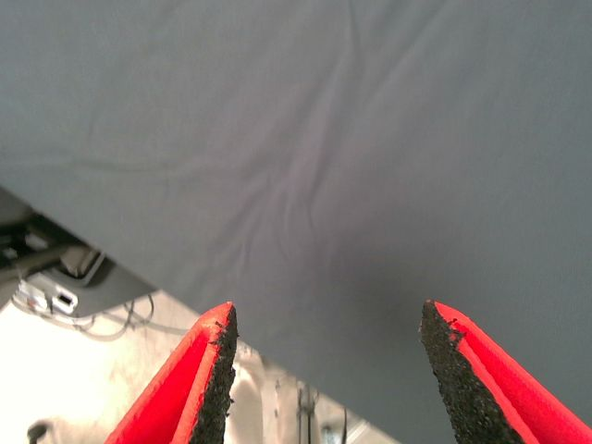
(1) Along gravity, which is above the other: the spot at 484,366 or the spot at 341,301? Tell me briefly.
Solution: The spot at 484,366 is higher.
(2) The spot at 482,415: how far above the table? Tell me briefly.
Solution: Its height is 24.5 centimeters.
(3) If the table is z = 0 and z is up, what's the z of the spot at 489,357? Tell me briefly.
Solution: It's 23.8 centimeters up.
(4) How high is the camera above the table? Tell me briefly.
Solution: It's 29.8 centimeters up.
